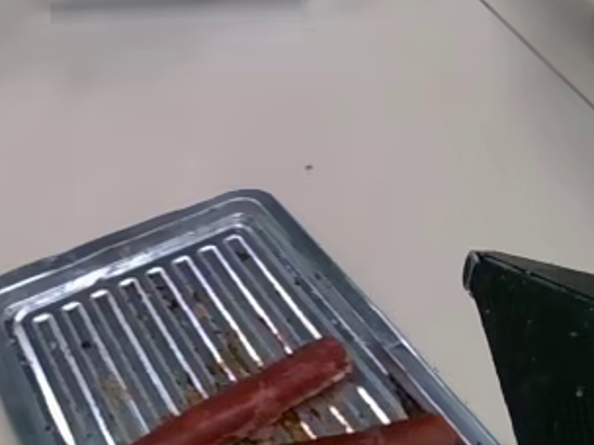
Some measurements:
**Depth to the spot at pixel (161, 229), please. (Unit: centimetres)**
The spot at pixel (161, 229) appears at a camera distance of 31.5 centimetres.

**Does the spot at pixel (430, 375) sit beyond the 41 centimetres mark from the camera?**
no

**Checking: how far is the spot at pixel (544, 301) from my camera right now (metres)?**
From the lens, the spot at pixel (544, 301) is about 0.090 metres away.

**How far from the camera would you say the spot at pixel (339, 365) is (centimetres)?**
The distance from the camera to the spot at pixel (339, 365) is 26.6 centimetres.

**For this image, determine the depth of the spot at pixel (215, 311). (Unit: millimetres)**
In camera coordinates, the spot at pixel (215, 311) has a depth of 291 millimetres.

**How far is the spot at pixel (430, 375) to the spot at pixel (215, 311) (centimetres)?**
The distance of the spot at pixel (430, 375) from the spot at pixel (215, 311) is about 8.0 centimetres.

